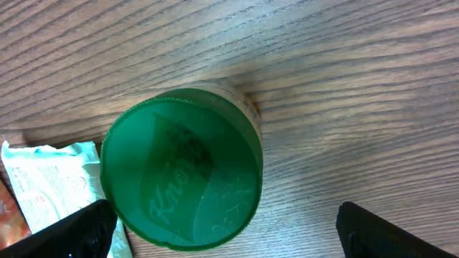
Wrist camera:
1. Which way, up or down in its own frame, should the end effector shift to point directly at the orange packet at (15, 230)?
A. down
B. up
A
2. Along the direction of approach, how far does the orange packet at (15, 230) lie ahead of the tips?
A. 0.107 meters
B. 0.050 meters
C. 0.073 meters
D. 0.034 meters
C
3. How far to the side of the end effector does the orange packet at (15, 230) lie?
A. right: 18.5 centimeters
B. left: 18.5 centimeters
B
